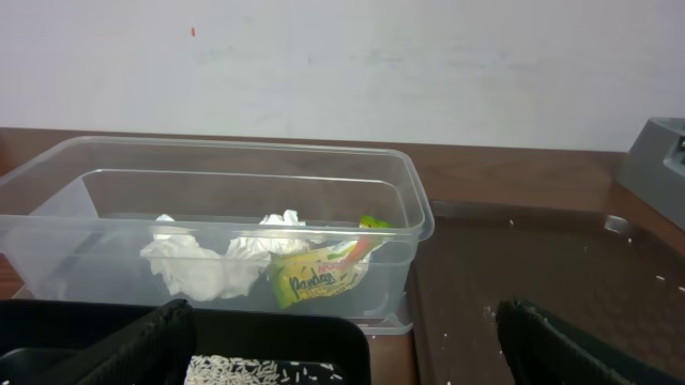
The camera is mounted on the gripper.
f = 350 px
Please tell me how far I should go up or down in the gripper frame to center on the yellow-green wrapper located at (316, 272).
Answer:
8.9 cm down
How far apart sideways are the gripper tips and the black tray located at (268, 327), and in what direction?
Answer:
5.4 cm left
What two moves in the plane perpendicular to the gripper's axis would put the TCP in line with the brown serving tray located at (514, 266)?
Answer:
17.5 cm right, 15.4 cm down
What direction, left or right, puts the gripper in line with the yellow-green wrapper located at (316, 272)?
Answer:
left
